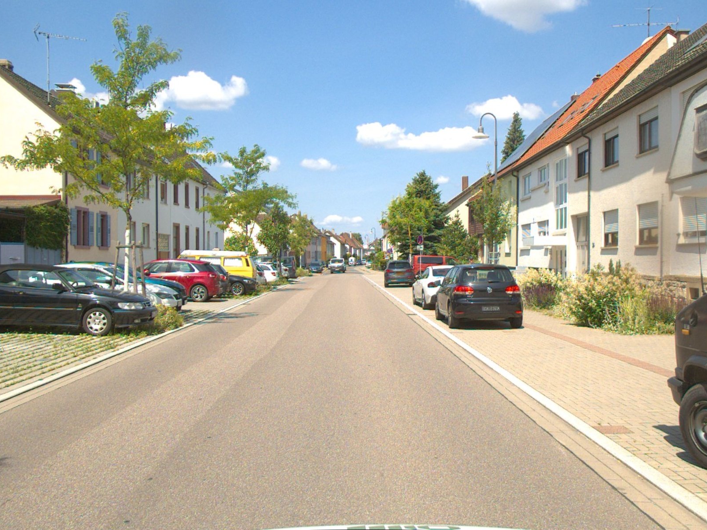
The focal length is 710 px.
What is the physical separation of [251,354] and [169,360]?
136 cm

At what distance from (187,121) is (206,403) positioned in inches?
473

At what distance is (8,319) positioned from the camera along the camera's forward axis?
1485 cm

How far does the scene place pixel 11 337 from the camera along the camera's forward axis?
1457cm

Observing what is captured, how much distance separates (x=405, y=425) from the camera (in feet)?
22.6

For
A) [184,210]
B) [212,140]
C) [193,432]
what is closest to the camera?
[193,432]

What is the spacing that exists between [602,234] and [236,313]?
48.0ft

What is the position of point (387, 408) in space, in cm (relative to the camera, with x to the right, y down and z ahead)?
(36, 145, 753)

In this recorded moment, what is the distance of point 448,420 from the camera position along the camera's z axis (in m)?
6.99

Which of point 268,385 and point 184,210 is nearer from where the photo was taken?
point 268,385

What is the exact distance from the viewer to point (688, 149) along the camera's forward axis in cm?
524

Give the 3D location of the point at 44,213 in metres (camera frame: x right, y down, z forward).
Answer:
(-12.11, -1.91, 28.16)

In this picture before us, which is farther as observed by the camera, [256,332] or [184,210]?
[184,210]

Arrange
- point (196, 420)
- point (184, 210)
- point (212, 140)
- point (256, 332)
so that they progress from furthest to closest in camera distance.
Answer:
point (184, 210) > point (212, 140) > point (256, 332) > point (196, 420)

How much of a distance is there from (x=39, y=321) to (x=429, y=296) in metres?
12.3

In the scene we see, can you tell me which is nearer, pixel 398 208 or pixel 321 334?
pixel 321 334

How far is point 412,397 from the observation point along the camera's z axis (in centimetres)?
821

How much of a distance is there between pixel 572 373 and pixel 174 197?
43350mm

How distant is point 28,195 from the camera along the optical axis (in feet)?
101

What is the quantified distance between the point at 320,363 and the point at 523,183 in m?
33.2

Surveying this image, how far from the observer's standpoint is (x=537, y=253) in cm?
3798

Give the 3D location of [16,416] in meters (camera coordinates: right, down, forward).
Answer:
(-3.54, 1.51, 7.55)

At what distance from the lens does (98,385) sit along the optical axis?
9.44m
